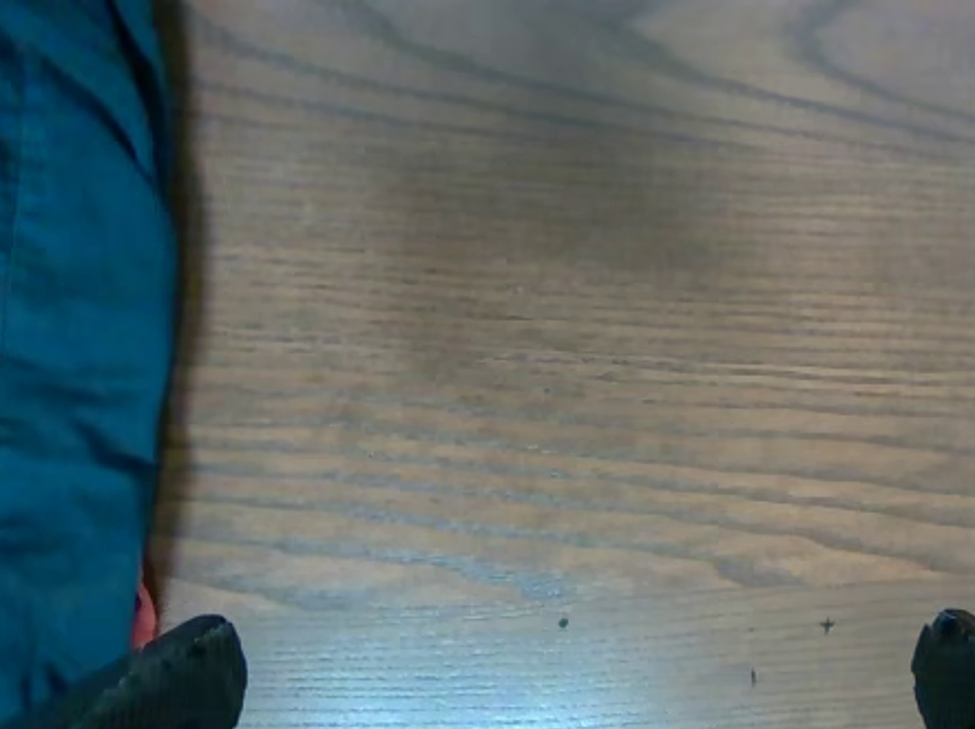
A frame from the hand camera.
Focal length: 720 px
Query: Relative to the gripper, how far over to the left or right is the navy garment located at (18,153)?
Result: Left 18 cm.
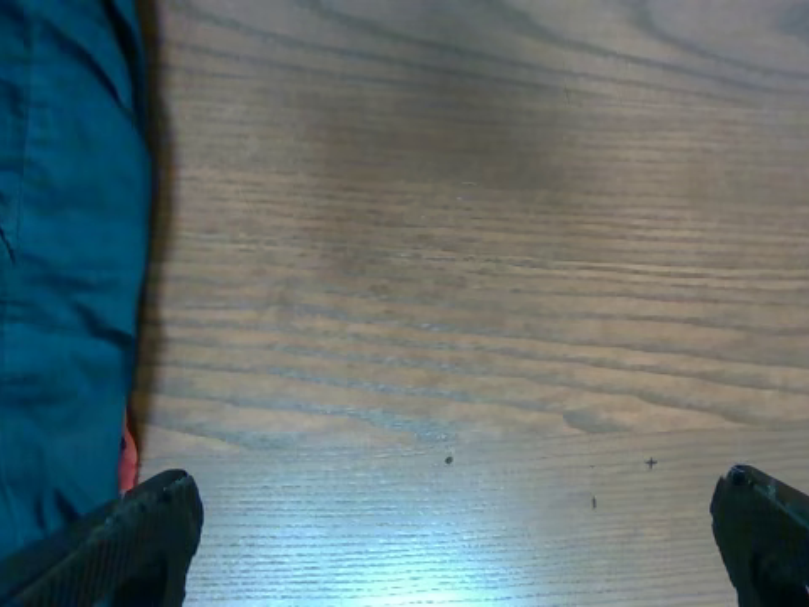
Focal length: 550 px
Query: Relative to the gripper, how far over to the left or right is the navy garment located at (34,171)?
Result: Left 18 cm.
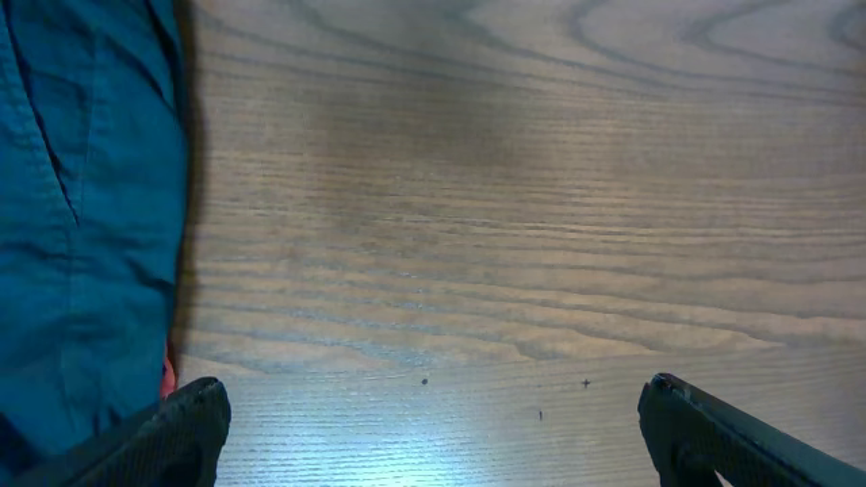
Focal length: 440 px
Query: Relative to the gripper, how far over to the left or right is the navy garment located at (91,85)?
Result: Left 18 cm.
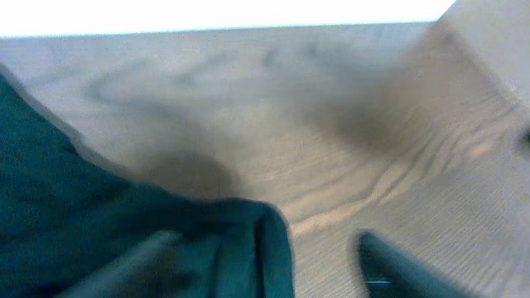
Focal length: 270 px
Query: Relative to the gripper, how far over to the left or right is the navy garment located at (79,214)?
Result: Left 17 cm.
